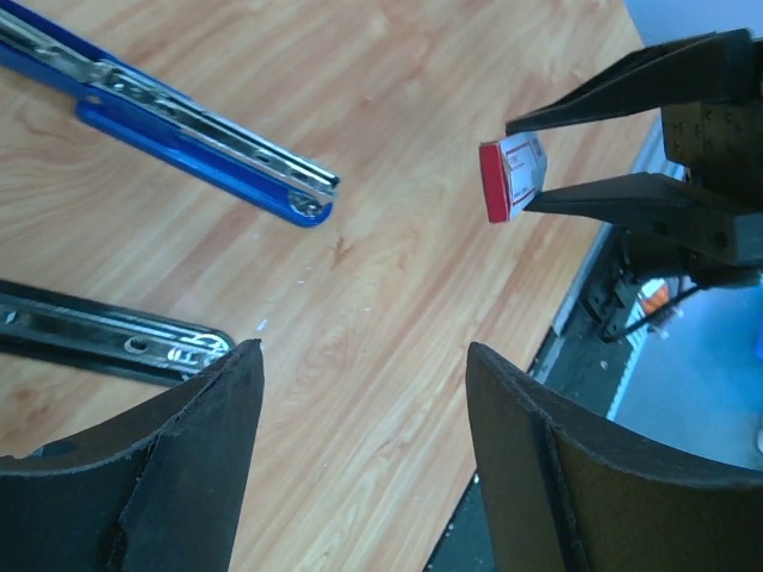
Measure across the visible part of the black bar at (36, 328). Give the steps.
Real span ~ 3.3 cm
Opposite edges: (31, 357), (45, 289)
Apparent span = sqrt((45 - 31)**2 + (357 - 289)**2) = 69 px
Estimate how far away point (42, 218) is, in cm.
25.1
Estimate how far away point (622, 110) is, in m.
0.23
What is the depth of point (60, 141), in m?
0.26
